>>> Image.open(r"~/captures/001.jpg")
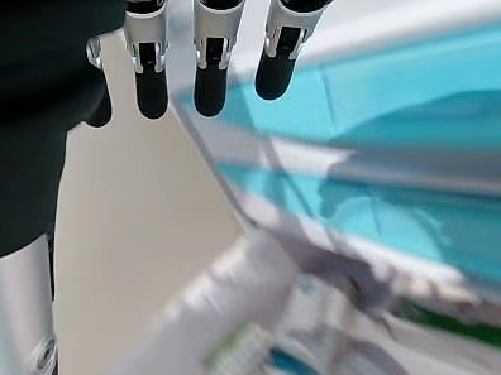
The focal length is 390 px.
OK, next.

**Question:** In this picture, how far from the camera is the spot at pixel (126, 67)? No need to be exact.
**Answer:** About 23 inches.

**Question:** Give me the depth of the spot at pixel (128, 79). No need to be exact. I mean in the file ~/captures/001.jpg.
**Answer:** About 23 inches.

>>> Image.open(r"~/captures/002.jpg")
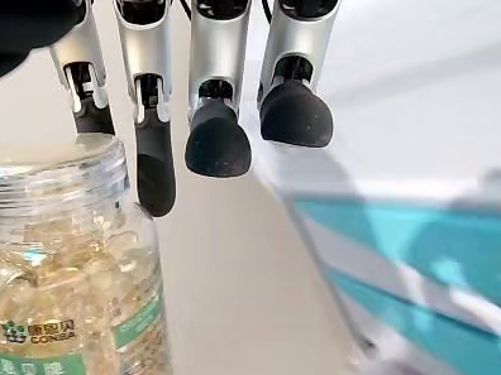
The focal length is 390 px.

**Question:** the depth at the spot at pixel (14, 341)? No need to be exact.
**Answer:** About 3 inches.

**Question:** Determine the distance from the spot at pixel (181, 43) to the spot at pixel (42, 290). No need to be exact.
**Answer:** About 22 inches.

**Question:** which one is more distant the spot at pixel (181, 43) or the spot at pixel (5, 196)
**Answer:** The spot at pixel (181, 43).

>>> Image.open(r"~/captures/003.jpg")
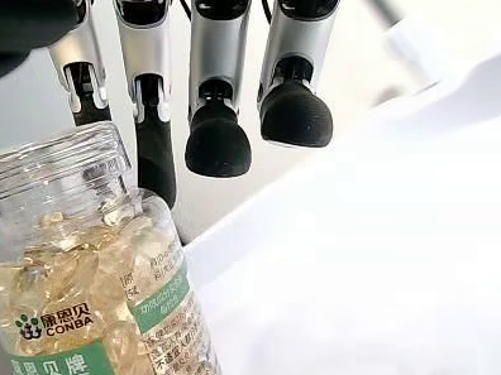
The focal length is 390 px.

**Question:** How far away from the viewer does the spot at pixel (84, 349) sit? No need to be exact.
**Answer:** About 4 inches.

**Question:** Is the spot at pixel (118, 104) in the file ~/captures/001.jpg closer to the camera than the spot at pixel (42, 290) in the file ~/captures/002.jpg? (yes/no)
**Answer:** No.

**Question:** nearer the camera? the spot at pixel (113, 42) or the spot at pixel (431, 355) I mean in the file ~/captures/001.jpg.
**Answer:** The spot at pixel (431, 355).

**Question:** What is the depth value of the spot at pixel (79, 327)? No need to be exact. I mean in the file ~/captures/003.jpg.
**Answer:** About 4 inches.

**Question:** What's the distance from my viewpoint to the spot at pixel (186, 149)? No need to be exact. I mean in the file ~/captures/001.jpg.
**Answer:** About 26 inches.

